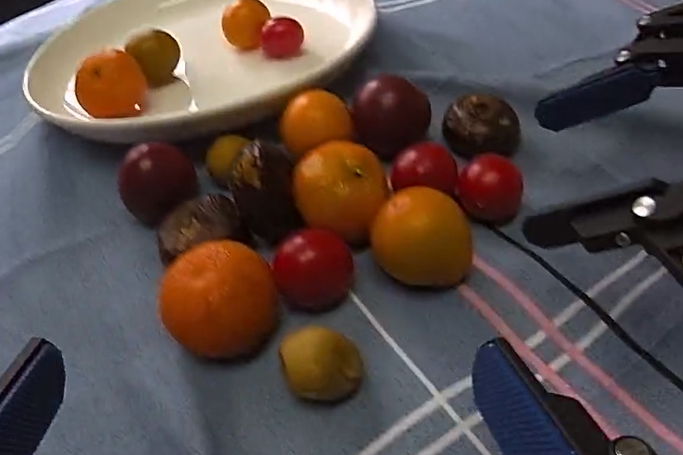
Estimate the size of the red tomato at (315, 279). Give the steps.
Physical size ≈ 3.1 cm
Edge pixels: (305, 229), (321, 309)
Size in pixels = sqrt((321 - 305)^2 + (309 - 229)^2) = 82 px
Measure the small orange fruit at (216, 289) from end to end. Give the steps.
Physical size ≈ 4.4 cm
Edge pixels: (214, 241), (221, 360)
Size in pixels = sqrt((221 - 214)^2 + (360 - 241)^2) = 119 px
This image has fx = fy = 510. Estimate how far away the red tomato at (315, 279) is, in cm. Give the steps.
Distance = focal length * physical size / size in pixels = 510 * 3.1 / 82 = 19.3 cm
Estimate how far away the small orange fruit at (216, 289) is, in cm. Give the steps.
Distance = focal length * physical size / size in pixels = 510 * 4.4 / 119 = 18.9 cm
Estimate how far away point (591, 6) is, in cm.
35.1
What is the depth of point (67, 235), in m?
0.250
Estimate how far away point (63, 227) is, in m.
0.255
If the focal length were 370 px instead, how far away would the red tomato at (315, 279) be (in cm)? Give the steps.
Distance = focal length * physical size / size in pixels = 370 * 3.1 / 82 = 14.0 cm
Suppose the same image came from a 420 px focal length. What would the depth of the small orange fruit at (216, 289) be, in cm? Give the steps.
Distance = focal length * physical size / size in pixels = 420 * 4.4 / 119 = 15.5 cm
